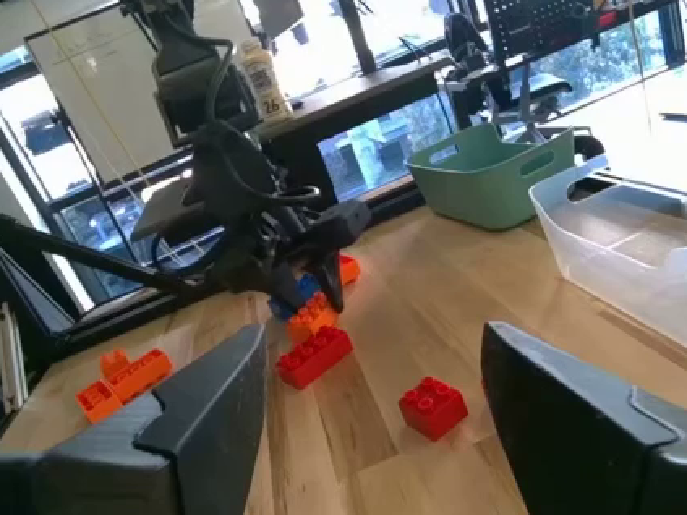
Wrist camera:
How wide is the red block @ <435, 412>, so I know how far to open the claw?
About 37 millimetres across.

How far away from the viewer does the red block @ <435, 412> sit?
Its depth is about 338 millimetres.

